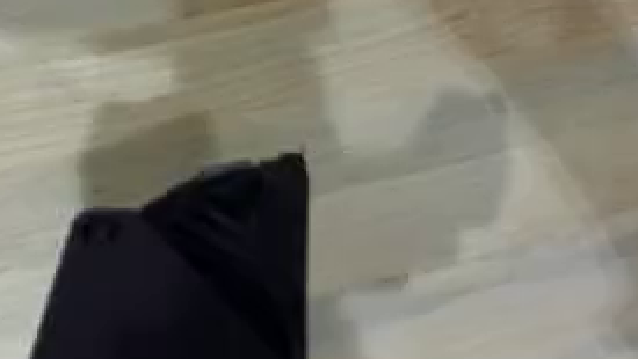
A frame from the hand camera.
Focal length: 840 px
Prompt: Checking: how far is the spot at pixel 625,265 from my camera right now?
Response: Approximately 17.0 in.

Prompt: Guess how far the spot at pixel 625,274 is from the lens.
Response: The camera is 17.0 in from the spot at pixel 625,274.

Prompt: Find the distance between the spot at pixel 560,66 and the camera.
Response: Looks like 16.1 in.

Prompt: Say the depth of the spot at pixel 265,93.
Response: Depth: 14.9 in.

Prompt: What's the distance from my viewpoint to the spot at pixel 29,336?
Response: The spot at pixel 29,336 sits about 14.6 in away.

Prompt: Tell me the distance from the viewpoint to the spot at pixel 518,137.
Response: Roughly 16.1 in from the viewpoint.

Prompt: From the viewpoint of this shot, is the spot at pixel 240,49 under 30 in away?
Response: Yes.

